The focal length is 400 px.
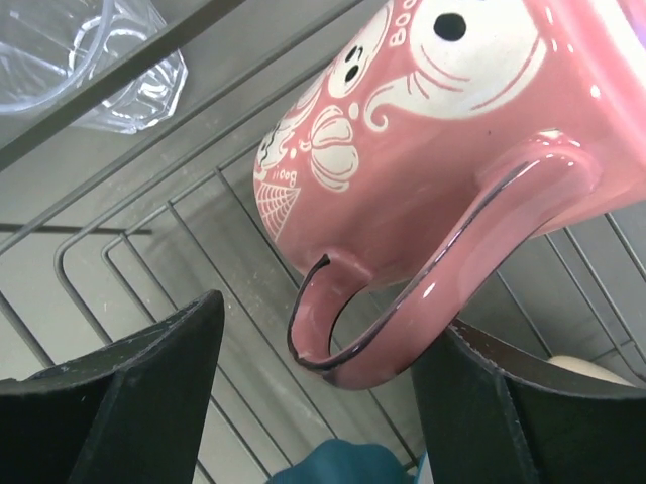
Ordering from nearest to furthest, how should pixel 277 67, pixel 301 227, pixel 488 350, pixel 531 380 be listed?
pixel 531 380 < pixel 488 350 < pixel 301 227 < pixel 277 67

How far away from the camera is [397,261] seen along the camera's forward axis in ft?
0.419

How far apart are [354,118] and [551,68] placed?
0.155 feet

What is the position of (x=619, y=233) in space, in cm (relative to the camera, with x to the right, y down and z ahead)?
(16.5, -0.7, 21.7)

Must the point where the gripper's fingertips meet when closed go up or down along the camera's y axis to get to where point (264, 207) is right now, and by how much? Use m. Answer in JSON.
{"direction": "up", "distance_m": 0.034}

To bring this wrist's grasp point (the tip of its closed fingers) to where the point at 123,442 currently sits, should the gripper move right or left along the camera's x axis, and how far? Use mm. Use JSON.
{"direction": "left", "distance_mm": 33}

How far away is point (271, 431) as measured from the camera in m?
0.237

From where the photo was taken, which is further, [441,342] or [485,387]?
[441,342]

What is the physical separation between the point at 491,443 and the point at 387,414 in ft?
0.561

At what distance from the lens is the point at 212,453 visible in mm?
240

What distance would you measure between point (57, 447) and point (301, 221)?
92 mm

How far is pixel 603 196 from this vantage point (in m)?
0.082

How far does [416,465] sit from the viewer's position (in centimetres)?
23.2

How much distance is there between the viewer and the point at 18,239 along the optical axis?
231 mm

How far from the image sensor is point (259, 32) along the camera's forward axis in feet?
0.702

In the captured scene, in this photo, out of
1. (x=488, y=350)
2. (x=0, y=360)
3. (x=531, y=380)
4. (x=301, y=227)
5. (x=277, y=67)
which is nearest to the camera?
(x=531, y=380)

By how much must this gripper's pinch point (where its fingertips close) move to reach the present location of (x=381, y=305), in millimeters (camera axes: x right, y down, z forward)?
(37, 14, 77)

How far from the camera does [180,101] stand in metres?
0.219

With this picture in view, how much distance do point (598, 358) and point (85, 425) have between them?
0.846ft

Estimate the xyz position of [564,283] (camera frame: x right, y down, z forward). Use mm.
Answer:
(137, 22, 222)

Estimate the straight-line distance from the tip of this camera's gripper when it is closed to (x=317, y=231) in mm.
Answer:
30

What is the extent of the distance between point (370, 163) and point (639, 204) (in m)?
0.196

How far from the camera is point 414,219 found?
4.35 inches

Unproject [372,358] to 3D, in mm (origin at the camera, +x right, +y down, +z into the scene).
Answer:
(12, 27, 94)

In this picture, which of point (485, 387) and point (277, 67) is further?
point (277, 67)

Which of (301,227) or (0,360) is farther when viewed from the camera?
(0,360)

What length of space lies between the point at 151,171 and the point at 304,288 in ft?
0.457
